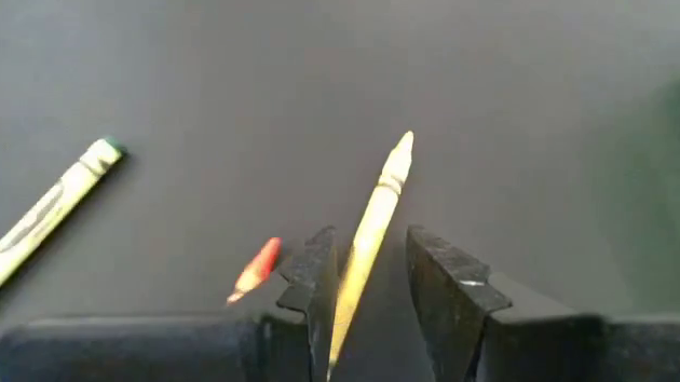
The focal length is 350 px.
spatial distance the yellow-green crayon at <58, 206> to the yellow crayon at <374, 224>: 10.2 cm.
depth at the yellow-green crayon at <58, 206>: 11.2 cm.
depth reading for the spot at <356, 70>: 14.5 cm.
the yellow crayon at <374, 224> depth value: 11.5 cm.
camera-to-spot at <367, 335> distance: 10.8 cm.
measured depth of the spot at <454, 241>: 12.0 cm.
